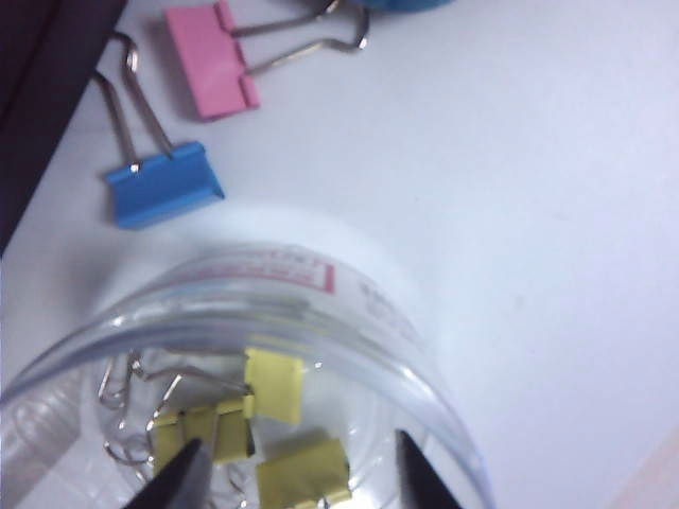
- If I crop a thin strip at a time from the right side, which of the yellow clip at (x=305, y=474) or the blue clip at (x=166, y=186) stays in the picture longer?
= the blue clip
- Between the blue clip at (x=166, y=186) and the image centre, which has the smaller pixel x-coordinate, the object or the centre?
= the object
